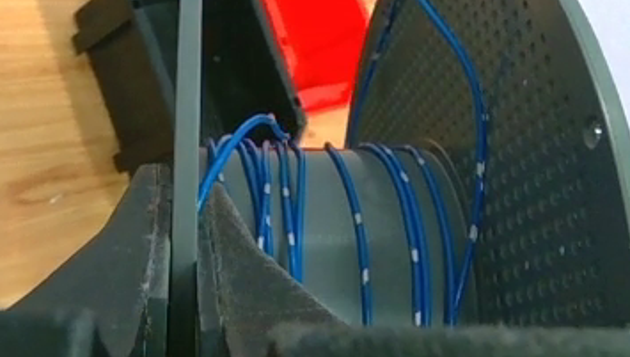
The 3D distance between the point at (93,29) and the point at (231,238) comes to 17 inches.
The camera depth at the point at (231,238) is 4 inches.
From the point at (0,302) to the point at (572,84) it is 16 inches.
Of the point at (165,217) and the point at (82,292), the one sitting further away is the point at (165,217).
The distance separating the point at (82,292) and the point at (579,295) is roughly 3 inches.
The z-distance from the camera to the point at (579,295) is 5 inches.
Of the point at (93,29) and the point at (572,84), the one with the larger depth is the point at (93,29).
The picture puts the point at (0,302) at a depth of 17 inches.
